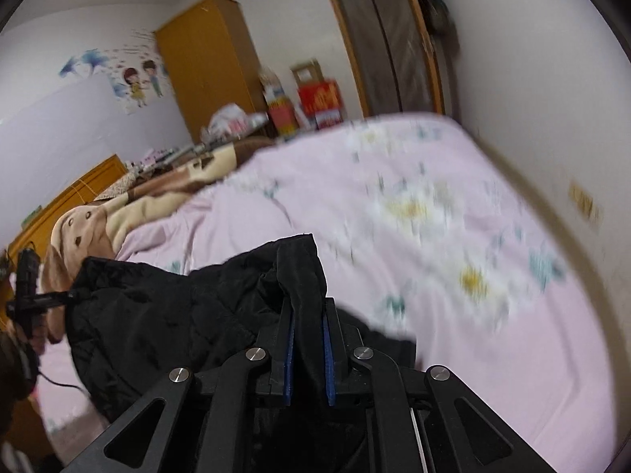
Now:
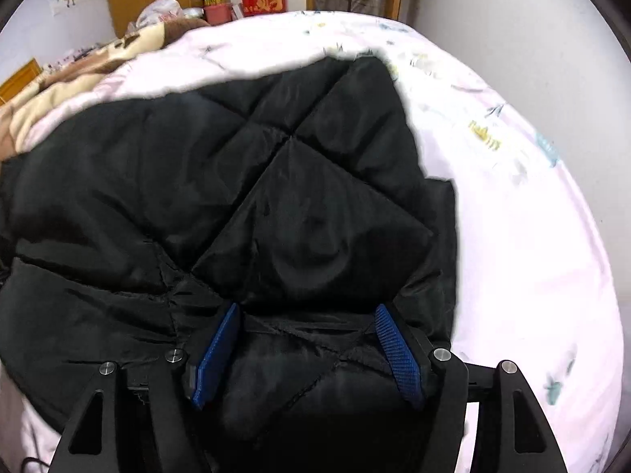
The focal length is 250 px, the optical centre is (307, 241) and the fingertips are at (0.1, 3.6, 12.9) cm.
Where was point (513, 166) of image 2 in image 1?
[496, 307]
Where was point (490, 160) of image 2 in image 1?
[473, 310]
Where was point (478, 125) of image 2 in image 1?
[472, 268]
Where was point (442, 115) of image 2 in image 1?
[440, 277]
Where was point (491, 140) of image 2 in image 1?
[481, 283]
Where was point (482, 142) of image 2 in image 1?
[472, 291]
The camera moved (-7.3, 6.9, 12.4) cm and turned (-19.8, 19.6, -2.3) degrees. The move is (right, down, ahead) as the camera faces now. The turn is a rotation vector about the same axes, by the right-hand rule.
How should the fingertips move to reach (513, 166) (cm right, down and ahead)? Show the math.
In image 1: (496, 307)
Lens distortion: too large to triangulate
Estimated depth ≈ 17.6 cm
Right of the camera ≈ 20.6 cm
Down from the camera ≈ -7.5 cm
From the fingertips = (right, down, depth) - fingertips = (20.6, -7.5, 17.6) - (0.1, 3.6, 12.9) = (20.5, -11.1, 4.7) cm
Between the fingers? no
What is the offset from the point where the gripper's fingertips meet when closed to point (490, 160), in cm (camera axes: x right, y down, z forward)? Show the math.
In image 1: (473, 310)
Lens distortion: too large to triangulate
Estimated depth ≈ 18.2 cm
Right of the camera ≈ 17.5 cm
Down from the camera ≈ -7.7 cm
From the fingertips = (right, down, depth) - fingertips = (17.5, -7.7, 18.2) - (0.1, 3.6, 12.9) = (17.4, -11.3, 5.3) cm
Between the fingers? no
